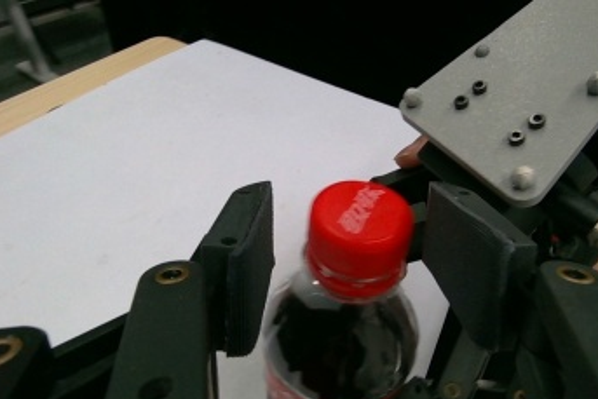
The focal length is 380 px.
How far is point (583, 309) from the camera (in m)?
0.062
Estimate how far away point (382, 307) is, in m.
0.133
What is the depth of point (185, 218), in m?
0.362
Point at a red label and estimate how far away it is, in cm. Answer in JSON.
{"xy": [285, 394], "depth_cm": 14.7}
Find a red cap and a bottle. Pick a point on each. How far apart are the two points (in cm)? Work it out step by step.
Red cap: at (361, 222), depth ≈ 11.4 cm
Bottle: at (340, 323), depth ≈ 13.0 cm
Gap across the image ≈ 3.6 cm
Depth gap = 13.0 - 11.4 = 1.6 cm
Distance = sqrt(gap across the image^2 + depth gap^2) = sqrt(3.6^2 + 1.6^2) = 3.9 cm
